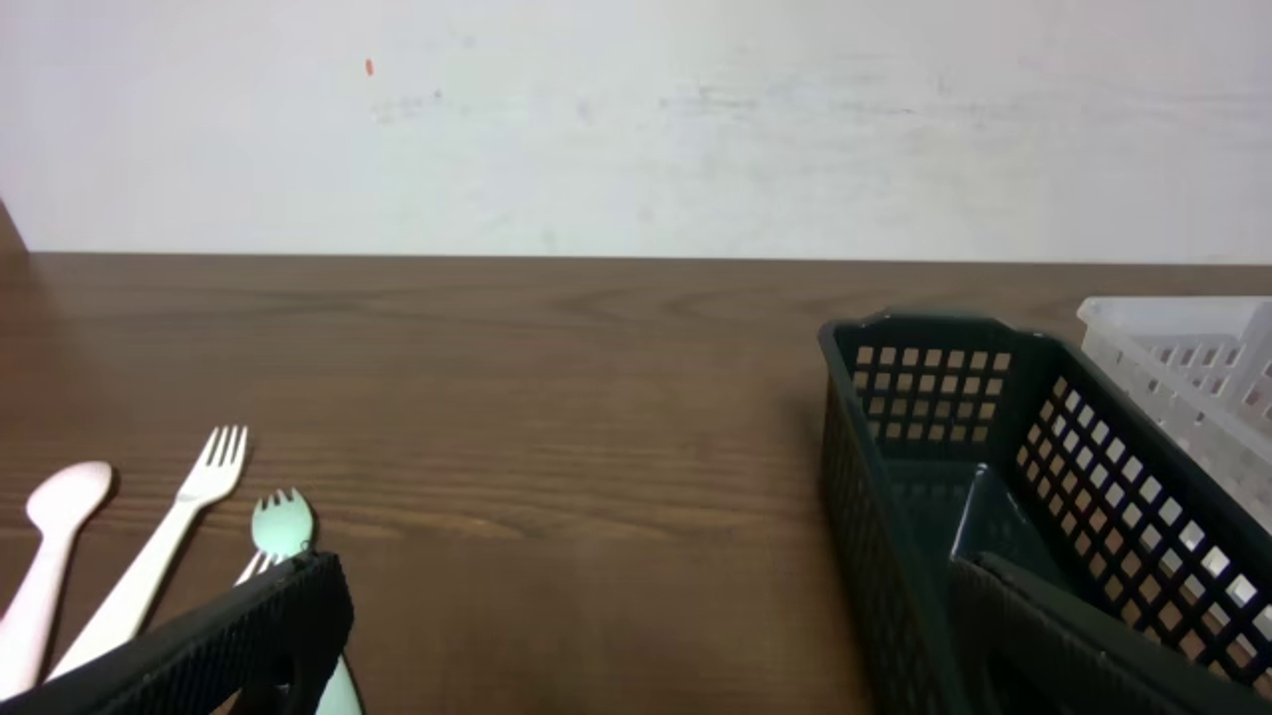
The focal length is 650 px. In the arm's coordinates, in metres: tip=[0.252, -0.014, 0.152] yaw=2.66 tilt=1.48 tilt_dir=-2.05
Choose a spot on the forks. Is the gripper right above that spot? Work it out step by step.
Forks: at (169, 537)
Where the gripper would land: below the image
Offset right in the image ≈ -0.225 m
Offset up in the image ≈ 0.156 m
Image right, in the arm's axes = (cos(yaw), sin(yaw)) = (cos(2.66), sin(2.66)) = (-0.886, 0.463)
Image up, in the arm's axes = (-sin(yaw), cos(yaw)) = (-0.463, -0.886)
Move = offset right * image right + offset up * image up = -0.225 * (-0.886, 0.463) + 0.156 * (-0.463, -0.886) = (0.127, -0.242) m
Target = tip + move = (0.252, -0.014) + (0.127, -0.242) = (0.379, -0.256) m
Length of the move = sqrt(0.127^2 + (-0.242)^2) = 0.273 m
Lined up (within 0.02 m)? 0.273 >= 0.02, so no
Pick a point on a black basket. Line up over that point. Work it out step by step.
Black basket: at (935, 457)
Where the gripper would land: below the image
Offset right in the image ≈ 0.175 m
Offset up in the image ≈ 0.225 m
Image right, in the arm's axes = (cos(yaw), sin(yaw)) = (cos(2.66), sin(2.66)) = (-0.886, 0.463)
Image up, in the arm's axes = (-sin(yaw), cos(yaw)) = (-0.463, -0.886)
Move = offset right * image right + offset up * image up = 0.175 * (-0.886, 0.463) + 0.225 * (-0.463, -0.886) = (-0.259, -0.118) m
Target = tip + move = (0.252, -0.014) + (-0.259, -0.118) = (-0.007, -0.132) m
Length of the move = sqrt((-0.259)^2 + (-0.118)^2) = 0.285 m
Lined up to begin with (within 0.02 m)? 0.285 >= 0.02, so no
